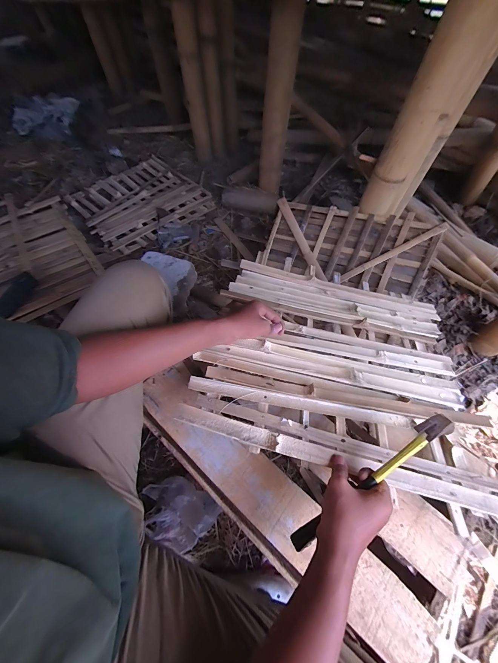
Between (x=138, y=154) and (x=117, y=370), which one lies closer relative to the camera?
(x=117, y=370)

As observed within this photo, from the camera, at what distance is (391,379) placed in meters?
0.503

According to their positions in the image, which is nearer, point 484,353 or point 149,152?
point 484,353

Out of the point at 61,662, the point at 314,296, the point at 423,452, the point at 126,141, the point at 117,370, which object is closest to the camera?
the point at 61,662

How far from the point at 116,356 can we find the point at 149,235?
838 millimetres

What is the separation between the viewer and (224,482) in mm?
436

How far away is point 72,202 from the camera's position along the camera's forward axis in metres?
1.101

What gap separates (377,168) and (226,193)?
2.129 ft

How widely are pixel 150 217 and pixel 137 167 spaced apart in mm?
369

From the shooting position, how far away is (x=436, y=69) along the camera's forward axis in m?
0.518

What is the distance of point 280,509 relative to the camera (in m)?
0.420

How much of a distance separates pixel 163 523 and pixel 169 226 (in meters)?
1.033

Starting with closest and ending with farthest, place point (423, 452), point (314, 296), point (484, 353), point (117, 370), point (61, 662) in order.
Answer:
point (61, 662)
point (117, 370)
point (423, 452)
point (314, 296)
point (484, 353)

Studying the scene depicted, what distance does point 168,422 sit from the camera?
0.475 meters

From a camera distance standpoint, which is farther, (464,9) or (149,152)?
(149,152)

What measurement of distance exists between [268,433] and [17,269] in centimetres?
101.4

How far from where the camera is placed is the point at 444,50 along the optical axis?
496 mm

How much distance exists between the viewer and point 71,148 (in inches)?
48.33

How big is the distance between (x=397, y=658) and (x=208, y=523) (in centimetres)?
39.2

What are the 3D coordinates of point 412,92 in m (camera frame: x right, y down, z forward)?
(0.362, -0.531, 0.566)

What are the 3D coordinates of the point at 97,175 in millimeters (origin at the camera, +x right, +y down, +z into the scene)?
(-733, -757, 1239)

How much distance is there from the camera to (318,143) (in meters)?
1.247

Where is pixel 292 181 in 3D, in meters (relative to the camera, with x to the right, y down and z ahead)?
(0.210, -0.724, 1.233)
